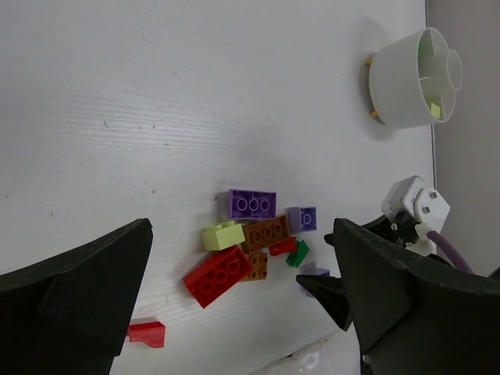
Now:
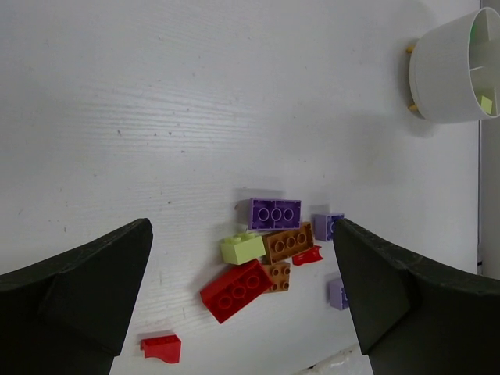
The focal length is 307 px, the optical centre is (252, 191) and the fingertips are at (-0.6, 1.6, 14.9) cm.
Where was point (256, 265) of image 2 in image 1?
[237, 250]
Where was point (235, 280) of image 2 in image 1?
[217, 265]
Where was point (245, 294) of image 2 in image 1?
[226, 279]
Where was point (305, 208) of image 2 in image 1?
[280, 200]
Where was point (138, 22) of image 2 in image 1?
[124, 23]
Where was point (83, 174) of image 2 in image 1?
[69, 162]
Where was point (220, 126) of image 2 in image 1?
[201, 123]
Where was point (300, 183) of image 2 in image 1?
[275, 178]
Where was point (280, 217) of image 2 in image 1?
[257, 207]
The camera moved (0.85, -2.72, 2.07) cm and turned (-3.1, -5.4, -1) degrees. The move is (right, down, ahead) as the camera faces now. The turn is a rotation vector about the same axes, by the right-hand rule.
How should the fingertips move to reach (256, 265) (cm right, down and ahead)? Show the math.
Match in image 1: (237, 250)
Lens distortion: small
With the camera's turn undone = (237, 250) rotated by (3.1, 5.4, 1) degrees = (265, 233)
Parallax in y = 233 - 265 = -32 px
Pixels from centre = 233 - 191 = 42 px
Depth = (focal length * move down - pixels from centre * move ahead) / parallax = (307 * (-2.72) - 42 * 2.07) / (-32) = (-835.04 - 86.94) / (-32) = -921.98 / (-32) = 28.8 cm
Right of the camera = (x - centre x) * depth / focal length = (256 - 252) * 28.8 / 307 = 0.4 cm
Down from the camera = (y - centre y) * depth / focal length = (265 - 191) * 28.8 / 307 = 6.9 cm
From the fingertips = (right, down, depth) - fingertips = (0.4, 6.9, 28.8) - (-0.6, 1.6, 14.9) = (1.0, 5.3, 13.9) cm
Between the fingers? no
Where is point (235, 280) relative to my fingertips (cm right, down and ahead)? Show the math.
Match in image 1: (217, 265)
Lens distortion: small
With the camera's turn undone = (217, 265) rotated by (3.1, 5.4, 1) degrees = (245, 247)
Parallax in y = 247 - 280 = -33 px
Pixels from centre = 247 - 191 = 56 px
Depth = (focal length * move down - pixels from centre * move ahead) / parallax = (307 * (-2.72) - 56 * 2.07) / (-33) = (-835.04 - 115.92) / (-33) = -950.96 / (-33) = 28.8 cm
Right of the camera = (x - centre x) * depth / focal length = (235 - 252) * 28.8 / 307 = -1.6 cm
Down from the camera = (y - centre y) * depth / focal length = (280 - 191) * 28.8 / 307 = 8.3 cm
From the fingertips = (right, down, depth) - fingertips = (-1.6, 8.3, 28.8) - (-0.6, 1.6, 14.9) = (-1.0, 6.7, 13.9) cm
Between the fingers? no
